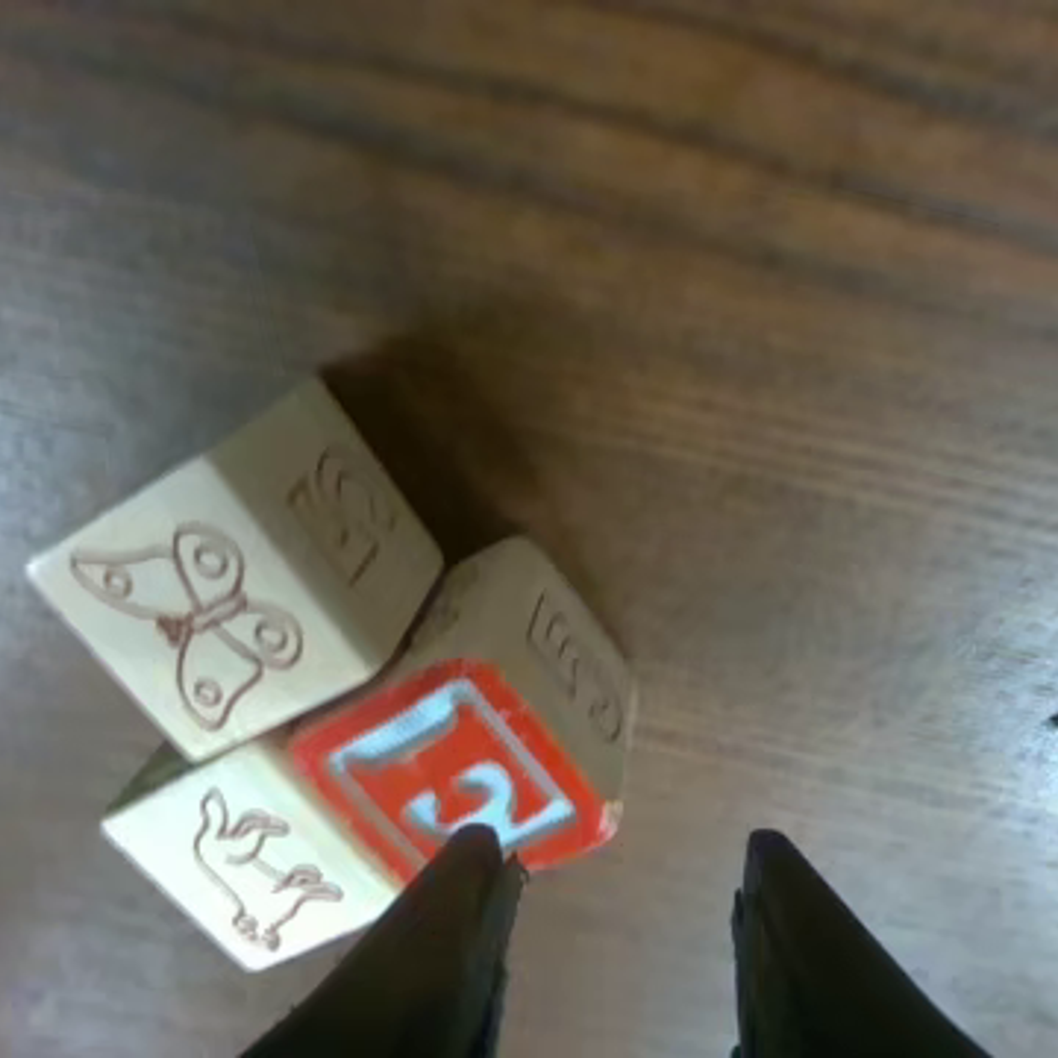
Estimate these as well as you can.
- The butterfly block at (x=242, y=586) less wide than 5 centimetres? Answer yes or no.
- yes
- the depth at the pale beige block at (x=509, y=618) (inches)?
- 4.5 inches
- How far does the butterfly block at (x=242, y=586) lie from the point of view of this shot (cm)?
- 10.2 centimetres
